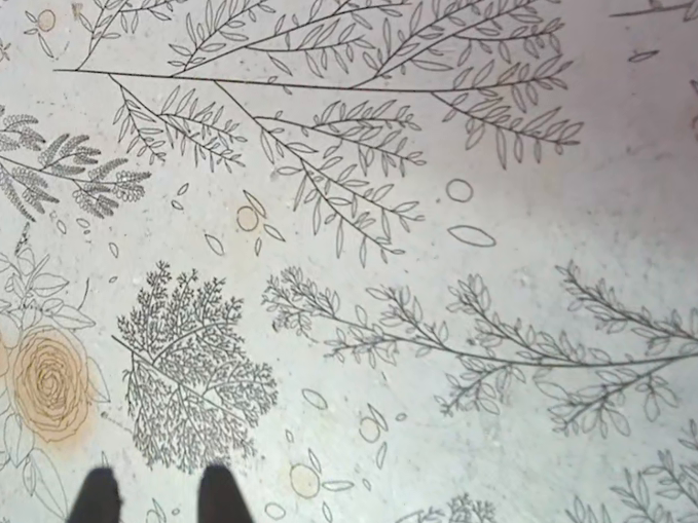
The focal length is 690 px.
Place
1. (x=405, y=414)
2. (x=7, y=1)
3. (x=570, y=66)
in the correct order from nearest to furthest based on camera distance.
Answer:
1. (x=570, y=66)
2. (x=405, y=414)
3. (x=7, y=1)

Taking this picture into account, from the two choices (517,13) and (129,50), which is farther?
(129,50)

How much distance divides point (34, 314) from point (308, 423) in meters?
0.109

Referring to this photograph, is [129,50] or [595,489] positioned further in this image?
[129,50]

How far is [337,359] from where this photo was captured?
214 mm

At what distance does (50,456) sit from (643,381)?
0.618 feet

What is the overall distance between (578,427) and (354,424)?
55 millimetres

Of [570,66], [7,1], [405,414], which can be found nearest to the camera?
[570,66]

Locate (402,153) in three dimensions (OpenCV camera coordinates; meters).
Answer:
(0.013, -0.029, 0.202)

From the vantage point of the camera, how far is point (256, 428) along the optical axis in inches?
8.85

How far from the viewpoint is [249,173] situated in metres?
0.217

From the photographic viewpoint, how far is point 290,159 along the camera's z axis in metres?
0.212

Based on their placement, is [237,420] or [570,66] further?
[237,420]

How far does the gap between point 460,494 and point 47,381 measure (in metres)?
0.142

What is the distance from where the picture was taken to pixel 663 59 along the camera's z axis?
0.183 m

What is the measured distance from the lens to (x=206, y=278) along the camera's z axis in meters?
0.225

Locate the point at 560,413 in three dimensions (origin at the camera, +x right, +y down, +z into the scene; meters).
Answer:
(0.047, 0.032, 0.200)

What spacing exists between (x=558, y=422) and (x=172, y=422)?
0.113 meters

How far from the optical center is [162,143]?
224mm

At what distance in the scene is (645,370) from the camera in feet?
0.633

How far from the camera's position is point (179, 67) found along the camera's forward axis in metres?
0.219

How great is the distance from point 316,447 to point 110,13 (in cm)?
14.8

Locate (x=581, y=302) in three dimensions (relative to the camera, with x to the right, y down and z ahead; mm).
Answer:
(53, 7, 195)
